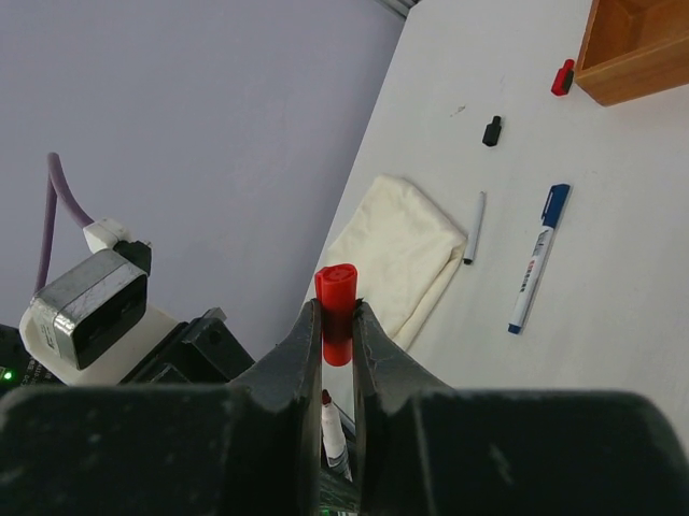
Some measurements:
[INFO] larger camera distance pixel (88,74) or pixel (266,62): Pixel (266,62).
[INFO] larger camera distance pixel (210,303) or pixel (397,447): Pixel (210,303).
[INFO] larger camera distance pixel (525,283) or pixel (67,118): Pixel (67,118).
[INFO] range to pixel (104,44): 642mm.
[INFO] distance between pixel (67,118) and pixel (88,74): 76mm.
